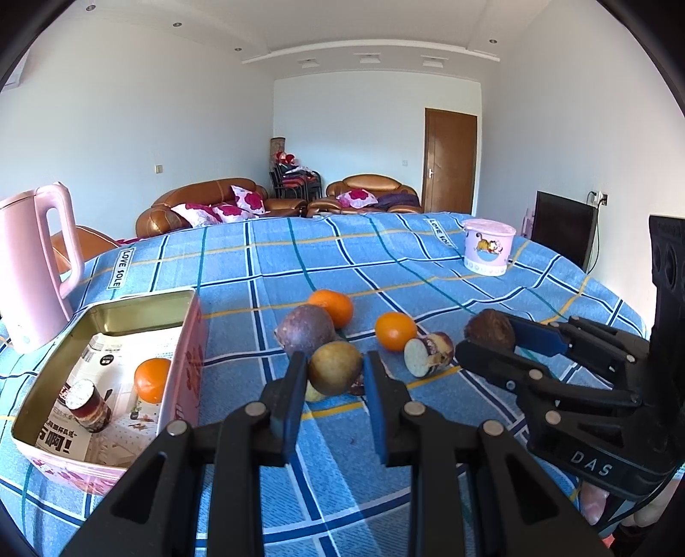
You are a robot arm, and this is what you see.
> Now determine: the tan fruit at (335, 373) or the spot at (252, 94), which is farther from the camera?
spot at (252, 94)
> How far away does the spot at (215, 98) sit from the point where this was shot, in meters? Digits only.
2.429
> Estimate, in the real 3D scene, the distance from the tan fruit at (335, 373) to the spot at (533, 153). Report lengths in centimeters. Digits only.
347.8
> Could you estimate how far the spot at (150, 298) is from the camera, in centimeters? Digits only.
22.6
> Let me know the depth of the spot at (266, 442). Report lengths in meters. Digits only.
0.068
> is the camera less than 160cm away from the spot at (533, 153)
No.
